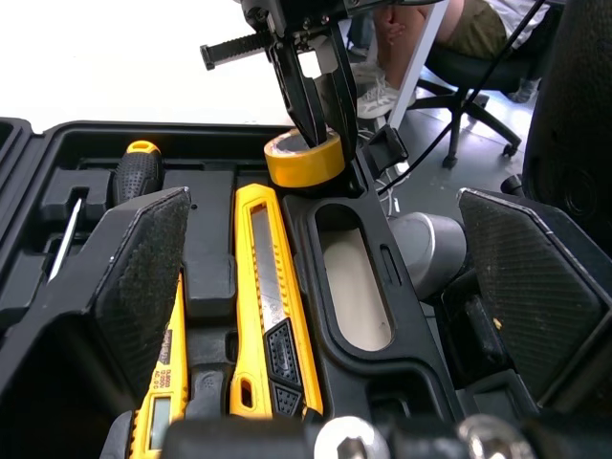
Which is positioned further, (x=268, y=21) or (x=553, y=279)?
(x=268, y=21)

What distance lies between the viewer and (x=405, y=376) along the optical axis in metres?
0.16

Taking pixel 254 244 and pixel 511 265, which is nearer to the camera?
pixel 511 265

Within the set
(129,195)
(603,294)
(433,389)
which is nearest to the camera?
(603,294)

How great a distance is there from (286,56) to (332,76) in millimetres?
28

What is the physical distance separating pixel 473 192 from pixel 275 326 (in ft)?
0.34

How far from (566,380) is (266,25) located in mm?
206

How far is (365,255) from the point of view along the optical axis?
0.22 metres

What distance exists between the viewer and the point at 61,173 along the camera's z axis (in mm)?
207

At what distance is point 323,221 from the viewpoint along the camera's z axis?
0.716ft

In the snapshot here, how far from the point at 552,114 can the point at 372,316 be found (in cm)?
14.9

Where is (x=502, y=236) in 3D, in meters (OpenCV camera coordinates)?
(0.042, 0.002, 0.080)

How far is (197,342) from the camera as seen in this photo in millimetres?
167

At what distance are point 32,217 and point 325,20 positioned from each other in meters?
0.18

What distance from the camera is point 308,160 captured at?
0.21m

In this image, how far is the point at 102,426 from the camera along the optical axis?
0.207 ft

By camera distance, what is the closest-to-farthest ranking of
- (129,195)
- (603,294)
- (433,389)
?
1. (603,294)
2. (433,389)
3. (129,195)

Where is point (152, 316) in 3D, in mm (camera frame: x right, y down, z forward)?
(-29, 17, 72)

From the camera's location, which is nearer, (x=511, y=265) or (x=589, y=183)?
(x=511, y=265)

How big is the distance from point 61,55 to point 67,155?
25.0 cm

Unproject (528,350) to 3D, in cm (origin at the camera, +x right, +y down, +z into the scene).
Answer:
(4.3, 2.4, 7.2)

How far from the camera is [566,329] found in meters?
0.06

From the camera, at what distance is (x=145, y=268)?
2.71 inches
